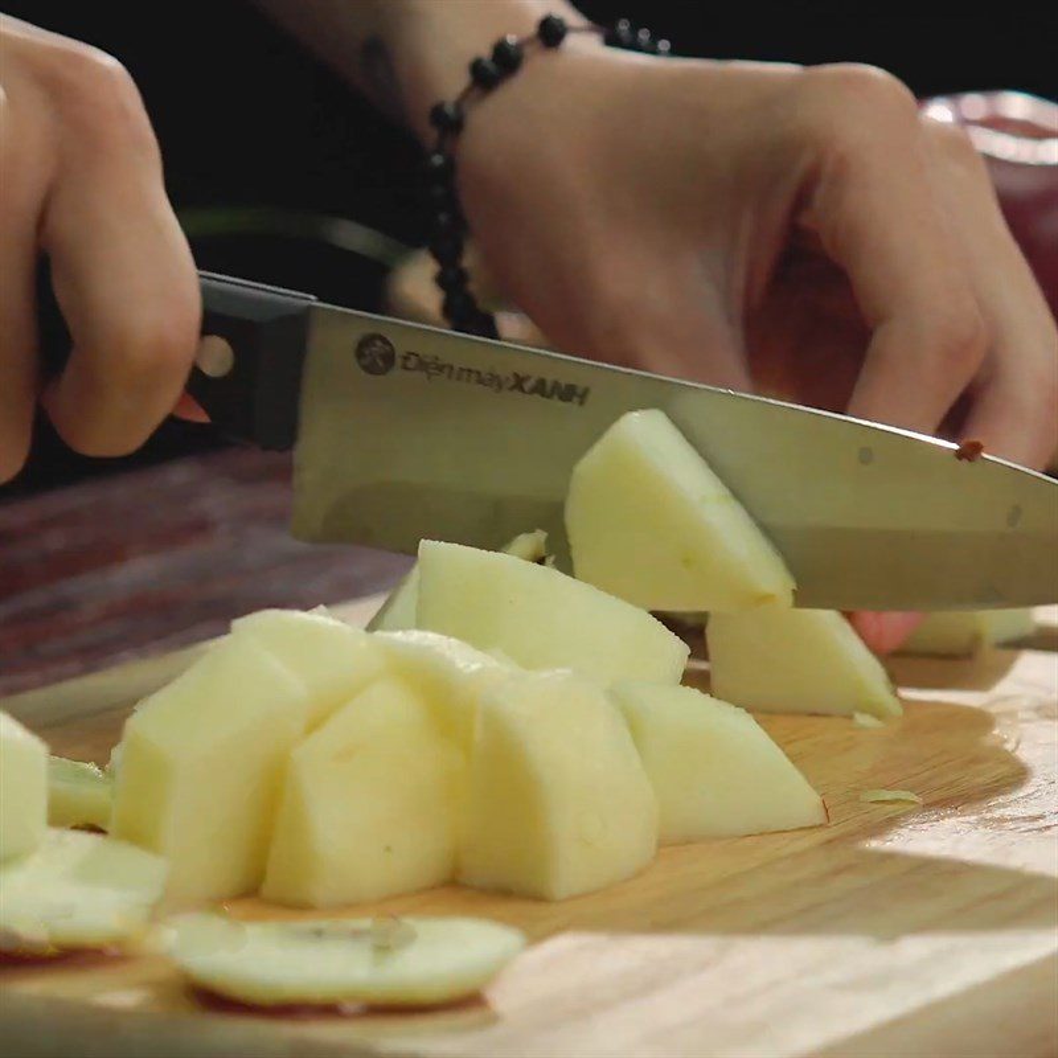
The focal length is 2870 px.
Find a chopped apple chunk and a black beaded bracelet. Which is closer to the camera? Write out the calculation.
Chopped apple chunk: pixel (344, 960), depth ≈ 39.8 cm
Black beaded bracelet: pixel (445, 158), depth ≈ 63.5 cm
Depths: 39.8 < 63.5
Closer to the camera: chopped apple chunk
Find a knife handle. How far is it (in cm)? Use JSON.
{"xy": [225, 356], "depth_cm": 51.6}
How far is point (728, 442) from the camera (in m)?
0.510
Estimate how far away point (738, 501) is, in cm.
51.0
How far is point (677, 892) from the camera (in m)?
0.438
